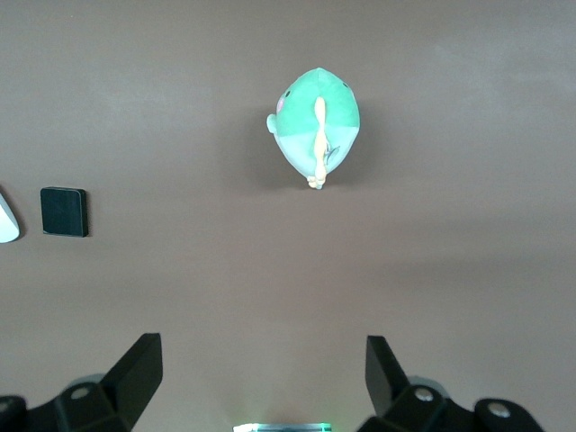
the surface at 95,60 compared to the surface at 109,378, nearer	The surface at 109,378
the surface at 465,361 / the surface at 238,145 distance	572 millimetres
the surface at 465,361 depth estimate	645 millimetres
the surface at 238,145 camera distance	582 millimetres
